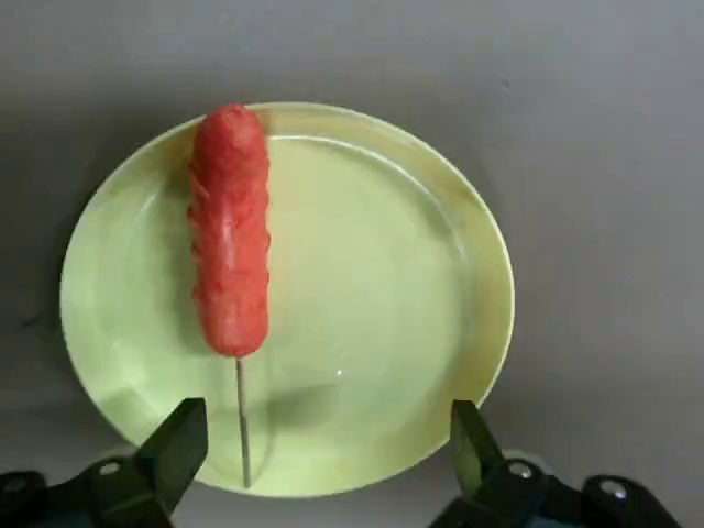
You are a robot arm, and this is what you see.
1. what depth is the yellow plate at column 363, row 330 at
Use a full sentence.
The distance between the lens and the yellow plate at column 363, row 330 is 7.7 inches.
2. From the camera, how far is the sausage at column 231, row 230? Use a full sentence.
In camera coordinates, the sausage at column 231, row 230 has a depth of 5.4 inches.
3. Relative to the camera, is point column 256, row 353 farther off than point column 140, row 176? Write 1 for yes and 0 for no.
1
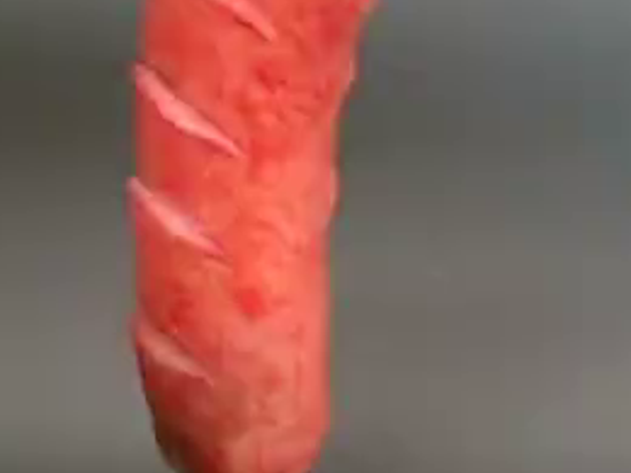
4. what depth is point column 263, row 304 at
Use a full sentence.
The distance between the lens and point column 263, row 304 is 4.2 inches.
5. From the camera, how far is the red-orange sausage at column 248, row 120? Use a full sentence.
In camera coordinates, the red-orange sausage at column 248, row 120 has a depth of 4.0 inches.
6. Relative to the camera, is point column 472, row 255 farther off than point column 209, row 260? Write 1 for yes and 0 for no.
1
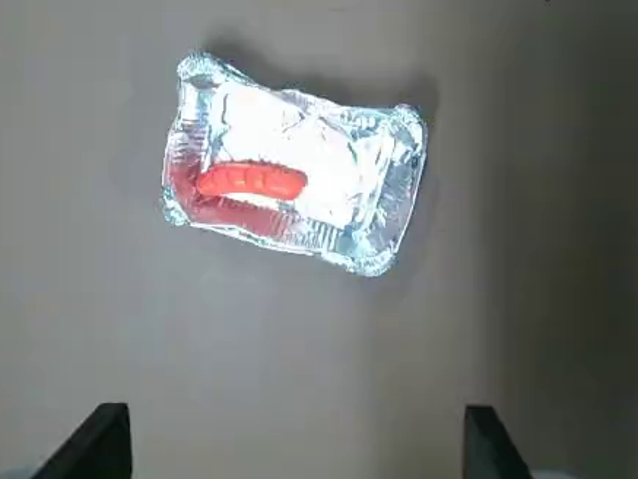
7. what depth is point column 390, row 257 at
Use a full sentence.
The distance between the lens and point column 390, row 257 is 20.2 inches.
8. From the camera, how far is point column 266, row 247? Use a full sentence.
In camera coordinates, point column 266, row 247 has a depth of 22.3 inches.
